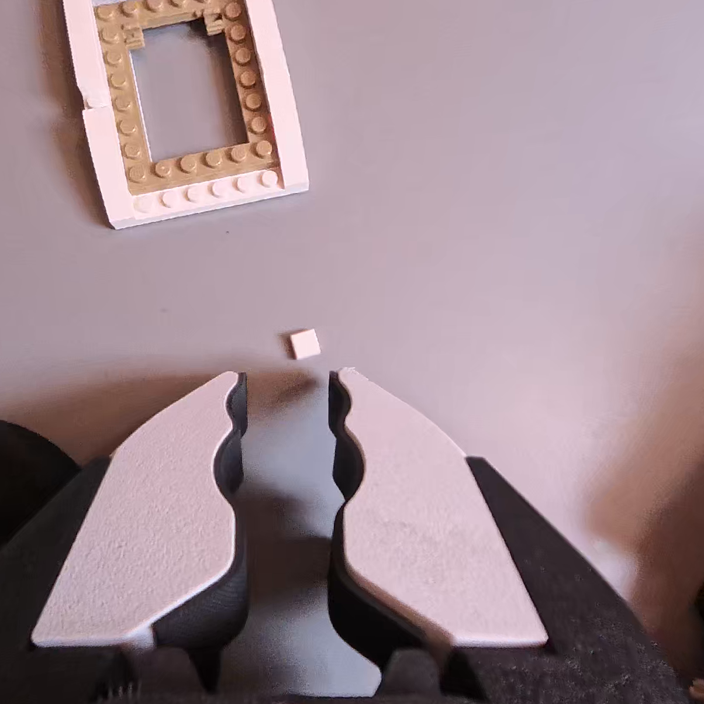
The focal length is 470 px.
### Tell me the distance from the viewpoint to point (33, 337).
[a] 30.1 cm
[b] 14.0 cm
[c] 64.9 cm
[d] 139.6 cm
[b] 14.0 cm

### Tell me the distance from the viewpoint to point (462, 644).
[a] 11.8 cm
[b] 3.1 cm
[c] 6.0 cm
[c] 6.0 cm

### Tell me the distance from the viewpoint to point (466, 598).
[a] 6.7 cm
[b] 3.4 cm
[a] 6.7 cm

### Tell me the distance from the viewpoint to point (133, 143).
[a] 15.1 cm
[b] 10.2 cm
[a] 15.1 cm

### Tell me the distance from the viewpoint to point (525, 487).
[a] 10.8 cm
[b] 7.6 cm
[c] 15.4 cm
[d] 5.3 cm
[c] 15.4 cm

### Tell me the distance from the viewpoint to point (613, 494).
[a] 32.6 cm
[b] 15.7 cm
[b] 15.7 cm

